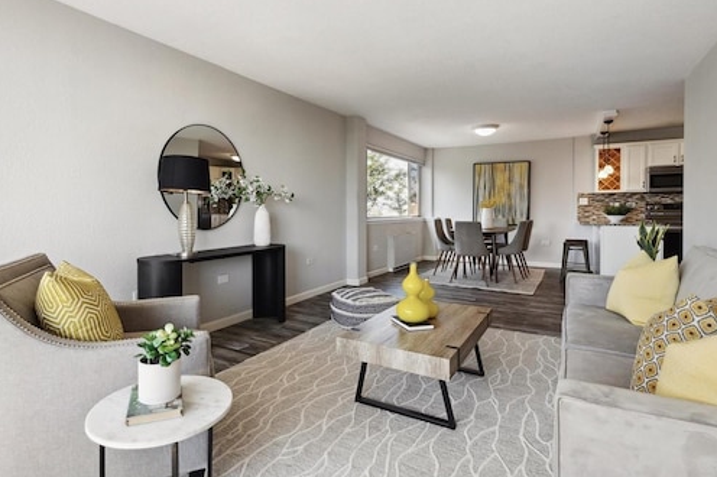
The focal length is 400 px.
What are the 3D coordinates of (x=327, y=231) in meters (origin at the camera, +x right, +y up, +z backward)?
(-0.43, 0.10, -5.35)

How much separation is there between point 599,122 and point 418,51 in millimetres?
4229

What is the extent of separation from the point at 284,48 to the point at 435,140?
510 cm

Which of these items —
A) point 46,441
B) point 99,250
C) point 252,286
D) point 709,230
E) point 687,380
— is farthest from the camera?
point 252,286

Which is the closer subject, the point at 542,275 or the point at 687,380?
the point at 687,380

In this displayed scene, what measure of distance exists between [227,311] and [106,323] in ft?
7.79

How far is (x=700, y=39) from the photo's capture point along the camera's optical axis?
322cm

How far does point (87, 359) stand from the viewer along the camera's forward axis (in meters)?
1.40

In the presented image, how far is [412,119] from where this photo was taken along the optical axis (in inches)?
233

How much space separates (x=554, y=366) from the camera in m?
2.97

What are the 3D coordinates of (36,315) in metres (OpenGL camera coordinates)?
(-1.27, -0.30, -1.52)

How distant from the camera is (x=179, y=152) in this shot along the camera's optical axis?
3292mm

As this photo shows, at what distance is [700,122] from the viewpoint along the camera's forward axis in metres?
3.57

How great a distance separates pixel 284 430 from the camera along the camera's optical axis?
209cm

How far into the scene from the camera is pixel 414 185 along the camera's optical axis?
8.59m

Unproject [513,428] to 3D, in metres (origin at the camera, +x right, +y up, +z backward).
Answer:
(0.79, -0.97, -2.16)

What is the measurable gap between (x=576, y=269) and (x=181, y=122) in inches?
266

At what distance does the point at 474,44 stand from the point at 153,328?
10.2 ft

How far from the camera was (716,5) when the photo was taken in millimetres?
2670

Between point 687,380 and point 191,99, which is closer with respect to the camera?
point 687,380

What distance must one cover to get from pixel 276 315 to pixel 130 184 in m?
1.87

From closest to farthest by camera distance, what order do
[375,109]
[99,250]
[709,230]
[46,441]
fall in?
[46,441]
[99,250]
[709,230]
[375,109]

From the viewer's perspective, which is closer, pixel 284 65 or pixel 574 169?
pixel 284 65
